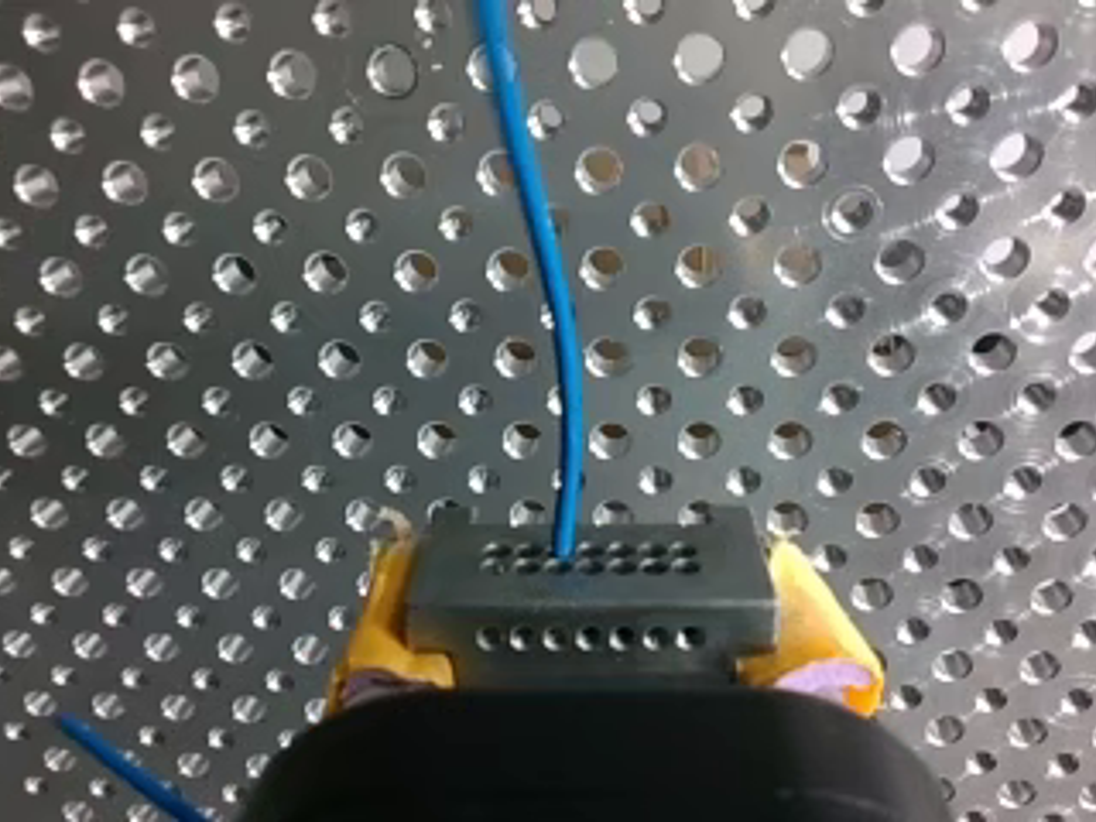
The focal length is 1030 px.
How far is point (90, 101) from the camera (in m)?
0.211
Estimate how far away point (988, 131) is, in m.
0.198
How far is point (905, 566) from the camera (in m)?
0.241
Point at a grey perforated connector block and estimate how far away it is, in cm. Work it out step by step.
Pixel: (642, 614)
Edge pixels: (408, 601), (771, 596)
Apparent size = sqrt((771 - 408)^2 + (601 - 596)^2) = 363 px
Actual size ≈ 4.0 cm
Distance = focal length * actual size / apparent size = 1030 * 4.0 / 363 = 11.3 cm
